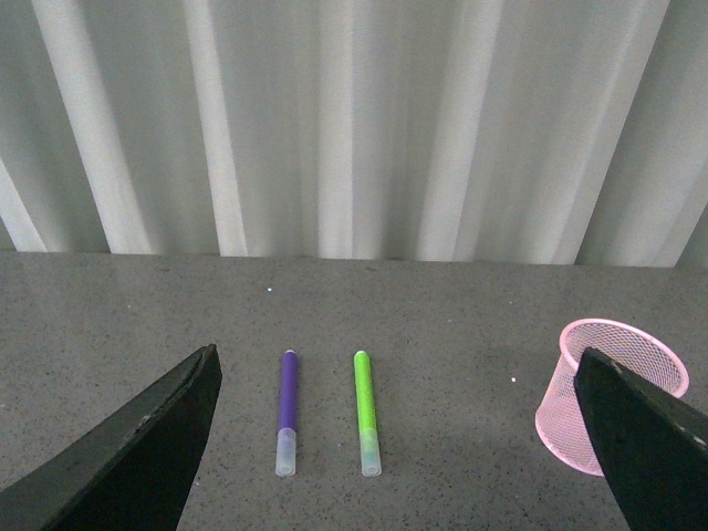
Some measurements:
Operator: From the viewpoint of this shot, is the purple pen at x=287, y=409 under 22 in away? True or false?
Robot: True.
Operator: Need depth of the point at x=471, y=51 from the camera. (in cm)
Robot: 49.0 cm.
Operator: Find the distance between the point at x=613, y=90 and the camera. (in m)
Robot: 0.517 m.
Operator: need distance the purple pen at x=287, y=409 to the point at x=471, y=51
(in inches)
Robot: 16.8 in.
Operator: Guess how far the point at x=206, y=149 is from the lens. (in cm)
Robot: 55.6 cm.
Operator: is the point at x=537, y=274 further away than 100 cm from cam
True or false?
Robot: False.
